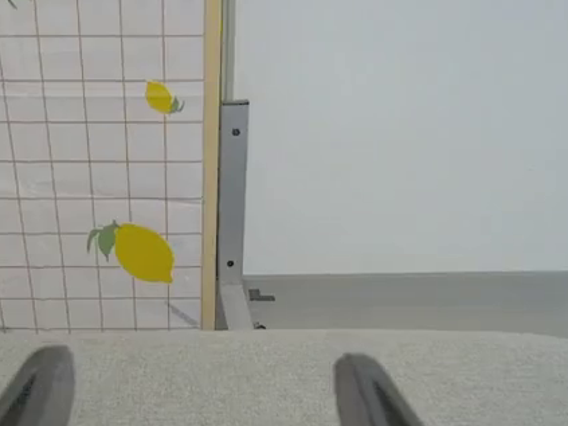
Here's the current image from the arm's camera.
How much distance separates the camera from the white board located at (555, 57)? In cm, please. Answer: 107.1 cm
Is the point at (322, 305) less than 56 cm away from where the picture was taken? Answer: No
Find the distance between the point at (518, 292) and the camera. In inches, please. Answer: 50.1 in
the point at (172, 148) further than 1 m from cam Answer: No
